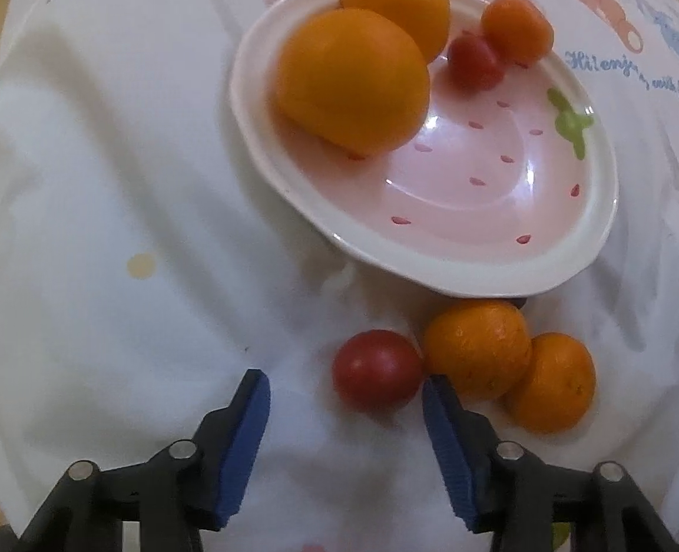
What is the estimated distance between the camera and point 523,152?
17.2cm

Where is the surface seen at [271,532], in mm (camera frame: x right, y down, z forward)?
(-25, 93, 106)

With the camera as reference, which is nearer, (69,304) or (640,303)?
(69,304)

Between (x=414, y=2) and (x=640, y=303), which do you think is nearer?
(x=414, y=2)

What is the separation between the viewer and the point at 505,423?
13.9 centimetres

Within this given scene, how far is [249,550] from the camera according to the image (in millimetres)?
101

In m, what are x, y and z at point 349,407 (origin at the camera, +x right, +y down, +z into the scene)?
(0.004, 0.049, 0.129)

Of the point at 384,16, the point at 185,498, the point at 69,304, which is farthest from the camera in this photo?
the point at 384,16

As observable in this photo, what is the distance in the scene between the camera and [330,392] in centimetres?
12.9

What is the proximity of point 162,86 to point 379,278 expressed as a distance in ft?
0.408

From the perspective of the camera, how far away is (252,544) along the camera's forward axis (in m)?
0.102

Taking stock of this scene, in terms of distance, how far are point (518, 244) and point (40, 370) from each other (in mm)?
203

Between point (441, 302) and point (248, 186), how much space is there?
8.7 centimetres

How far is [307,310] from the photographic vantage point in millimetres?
133

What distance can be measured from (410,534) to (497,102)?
22.2cm

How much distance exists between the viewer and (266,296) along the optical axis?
12.9 cm

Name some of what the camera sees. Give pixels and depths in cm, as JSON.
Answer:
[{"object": "plate", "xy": [460, 276], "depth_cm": 12.5}]

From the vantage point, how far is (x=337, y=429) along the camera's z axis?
125 millimetres
